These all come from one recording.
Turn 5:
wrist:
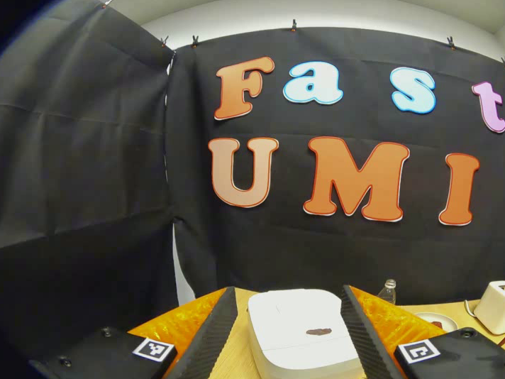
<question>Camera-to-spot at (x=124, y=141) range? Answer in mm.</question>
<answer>779 millimetres</answer>
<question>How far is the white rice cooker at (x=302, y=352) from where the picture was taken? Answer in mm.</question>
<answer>278 millimetres</answer>
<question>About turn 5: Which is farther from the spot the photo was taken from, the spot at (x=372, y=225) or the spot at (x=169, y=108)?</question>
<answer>The spot at (x=169, y=108)</answer>
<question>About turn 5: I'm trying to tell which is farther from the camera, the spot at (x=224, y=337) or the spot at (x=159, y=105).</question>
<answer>The spot at (x=159, y=105)</answer>
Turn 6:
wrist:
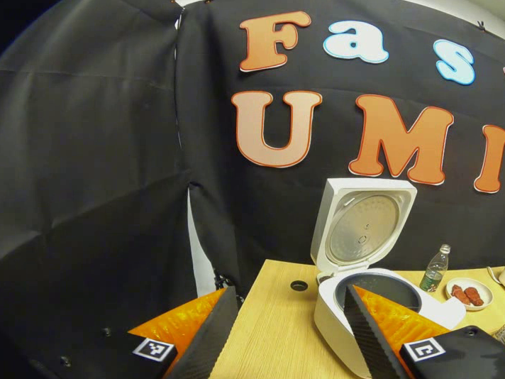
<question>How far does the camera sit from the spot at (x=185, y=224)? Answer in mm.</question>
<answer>957 millimetres</answer>
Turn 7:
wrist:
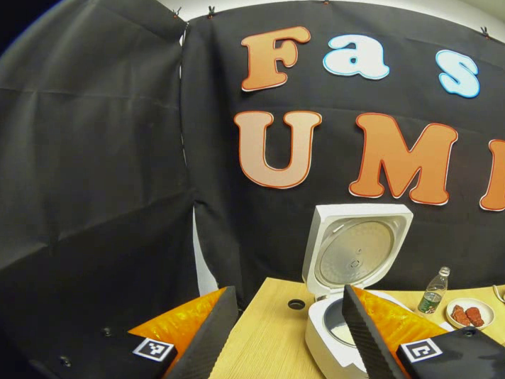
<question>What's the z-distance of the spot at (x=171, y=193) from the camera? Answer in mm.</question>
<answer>820 millimetres</answer>
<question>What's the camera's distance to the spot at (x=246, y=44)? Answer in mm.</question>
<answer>775 millimetres</answer>
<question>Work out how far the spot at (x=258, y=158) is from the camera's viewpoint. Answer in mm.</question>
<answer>839 millimetres</answer>
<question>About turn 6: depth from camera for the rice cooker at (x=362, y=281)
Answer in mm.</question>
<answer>463 millimetres</answer>
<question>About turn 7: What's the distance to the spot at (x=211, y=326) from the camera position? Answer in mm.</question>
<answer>97 millimetres</answer>
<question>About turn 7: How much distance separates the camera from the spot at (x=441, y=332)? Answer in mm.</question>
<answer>57 millimetres</answer>
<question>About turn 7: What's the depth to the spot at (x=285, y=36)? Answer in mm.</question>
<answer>703 millimetres</answer>
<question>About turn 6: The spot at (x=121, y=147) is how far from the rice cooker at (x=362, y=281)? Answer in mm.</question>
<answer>743 millimetres</answer>
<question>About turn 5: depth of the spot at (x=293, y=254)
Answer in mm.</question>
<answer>839 millimetres</answer>
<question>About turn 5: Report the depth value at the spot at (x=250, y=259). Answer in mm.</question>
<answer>943 millimetres</answer>
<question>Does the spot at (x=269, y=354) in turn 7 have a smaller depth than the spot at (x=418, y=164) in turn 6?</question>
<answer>Yes</answer>
